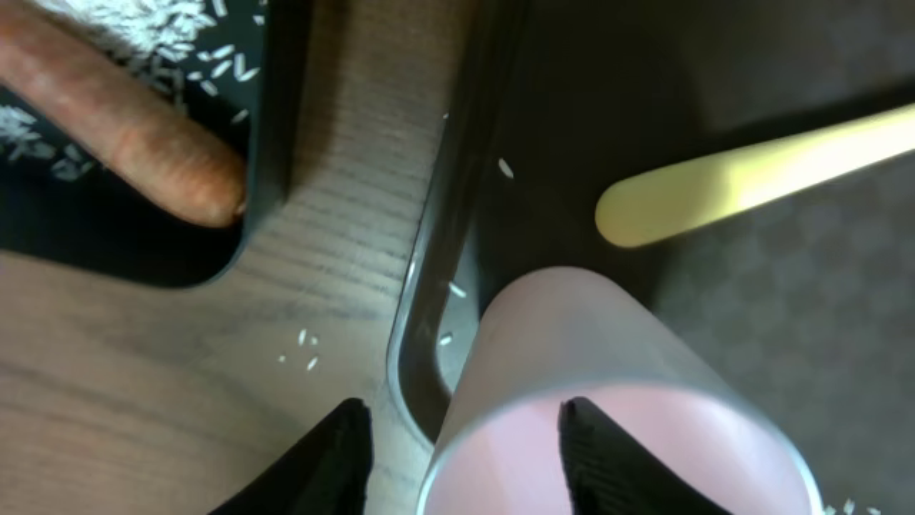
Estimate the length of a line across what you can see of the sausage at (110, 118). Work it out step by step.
True size: about 2.4 cm
Opposite edges: (88, 150), (137, 83)
Size in pixels = sqrt((137 - 88)^2 + (150 - 83)^2) = 83 px
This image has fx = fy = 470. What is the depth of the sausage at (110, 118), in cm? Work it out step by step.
Distance from the camera = focal length * true size / size in pixels = 470 * 2.4 / 83 = 13.6 cm
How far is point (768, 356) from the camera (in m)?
0.17
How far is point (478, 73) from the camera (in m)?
0.14
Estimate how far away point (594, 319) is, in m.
0.11
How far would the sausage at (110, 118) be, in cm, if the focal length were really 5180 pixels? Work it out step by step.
Distance from the camera = focal length * true size / size in pixels = 5180 * 2.4 / 83 = 149.8 cm
